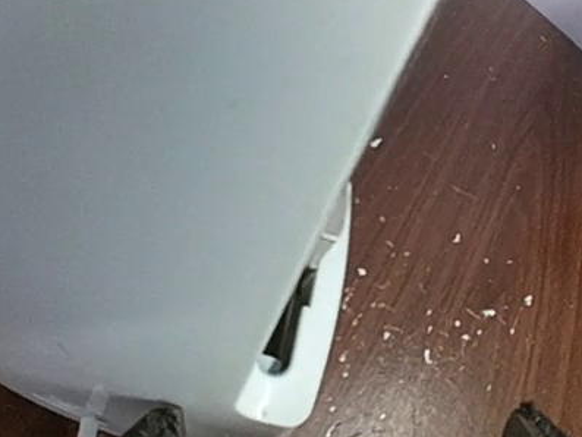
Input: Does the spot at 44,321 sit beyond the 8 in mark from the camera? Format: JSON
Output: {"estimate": false}
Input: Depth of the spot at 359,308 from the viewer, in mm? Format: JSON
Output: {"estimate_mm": 197}
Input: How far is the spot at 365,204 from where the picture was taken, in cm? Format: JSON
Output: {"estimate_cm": 22.5}
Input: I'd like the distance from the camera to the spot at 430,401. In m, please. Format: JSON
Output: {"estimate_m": 0.186}
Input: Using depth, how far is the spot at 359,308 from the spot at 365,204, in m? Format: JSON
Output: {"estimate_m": 0.052}
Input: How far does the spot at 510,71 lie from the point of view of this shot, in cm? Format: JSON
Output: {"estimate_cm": 35.5}
